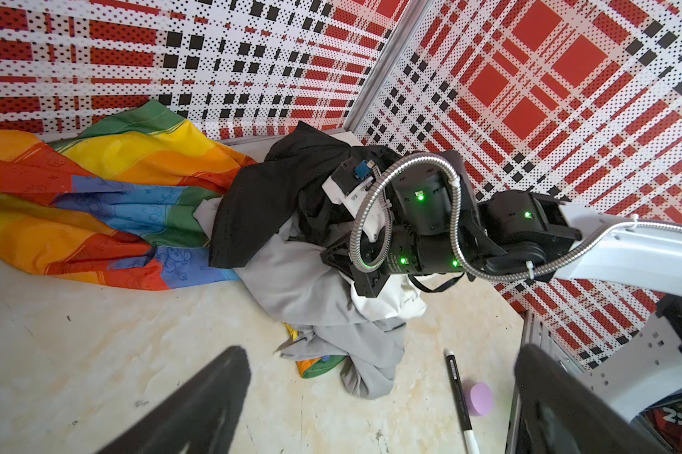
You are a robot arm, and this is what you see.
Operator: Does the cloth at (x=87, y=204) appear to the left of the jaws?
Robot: Yes
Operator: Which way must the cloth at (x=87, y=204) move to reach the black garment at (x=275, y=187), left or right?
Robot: right
